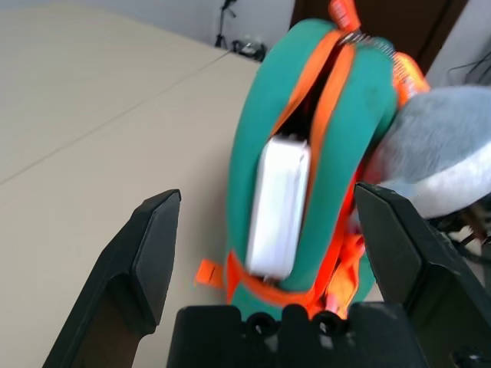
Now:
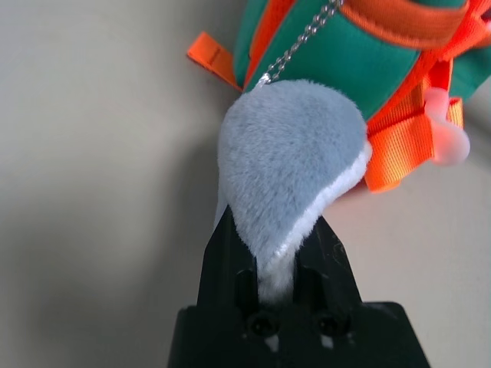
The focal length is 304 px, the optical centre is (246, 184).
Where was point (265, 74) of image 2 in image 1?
hidden
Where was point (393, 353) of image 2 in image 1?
on the gripper
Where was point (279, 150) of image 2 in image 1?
out of view
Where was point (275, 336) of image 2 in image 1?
on the gripper
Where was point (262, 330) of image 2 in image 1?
on the gripper
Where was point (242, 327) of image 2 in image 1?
on the gripper
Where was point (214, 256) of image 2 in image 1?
on the gripper
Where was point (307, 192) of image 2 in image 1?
out of view
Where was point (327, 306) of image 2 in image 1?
on the gripper
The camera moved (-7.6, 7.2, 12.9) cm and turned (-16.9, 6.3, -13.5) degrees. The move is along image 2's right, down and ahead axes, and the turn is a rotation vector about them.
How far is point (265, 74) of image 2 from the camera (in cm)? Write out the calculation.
In image 1: hidden, so can't triangulate
Estimated depth ~ 13.3 cm
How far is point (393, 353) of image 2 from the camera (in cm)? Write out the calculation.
In image 1: it moves with the camera, so can't triangulate
Estimated depth ~ 5.5 cm
